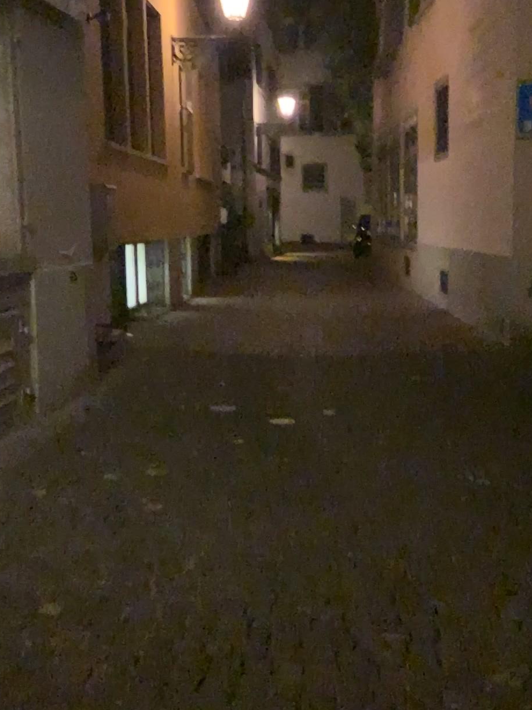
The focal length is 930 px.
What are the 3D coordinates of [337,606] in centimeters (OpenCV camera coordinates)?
(26, 92, 342)

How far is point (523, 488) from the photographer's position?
4.80 meters

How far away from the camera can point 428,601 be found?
3468 millimetres

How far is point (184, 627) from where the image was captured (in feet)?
10.5

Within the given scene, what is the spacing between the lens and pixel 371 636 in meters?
3.18

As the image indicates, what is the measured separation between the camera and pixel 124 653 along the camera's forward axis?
3.02m

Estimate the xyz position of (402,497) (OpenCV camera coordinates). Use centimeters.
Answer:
(68, 71, 465)

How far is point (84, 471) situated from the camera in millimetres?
4944

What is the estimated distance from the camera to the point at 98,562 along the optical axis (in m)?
3.74

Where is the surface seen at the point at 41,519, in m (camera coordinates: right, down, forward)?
(-1.00, 0.73, 4.22)

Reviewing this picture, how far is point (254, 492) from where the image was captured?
4662mm

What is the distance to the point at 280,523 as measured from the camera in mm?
4246
